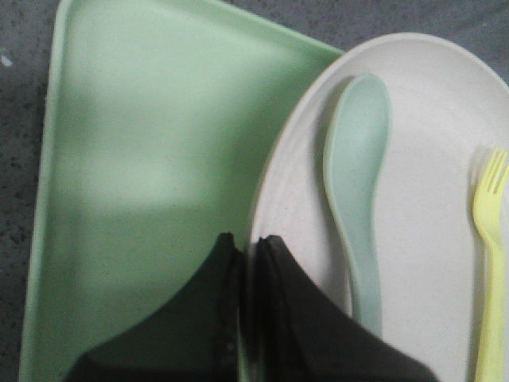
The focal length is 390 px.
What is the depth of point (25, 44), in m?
0.141
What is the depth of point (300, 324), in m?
0.074
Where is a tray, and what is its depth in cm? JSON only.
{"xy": [173, 95], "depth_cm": 17.0}
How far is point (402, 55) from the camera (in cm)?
17.7
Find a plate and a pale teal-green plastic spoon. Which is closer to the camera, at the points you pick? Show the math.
Plate: at (449, 99), depth ≈ 20.7 cm
Pale teal-green plastic spoon: at (358, 134), depth ≈ 17.5 cm
Depths: 17.5 < 20.7
Answer: pale teal-green plastic spoon
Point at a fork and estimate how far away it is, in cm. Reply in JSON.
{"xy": [488, 195], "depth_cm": 22.3}
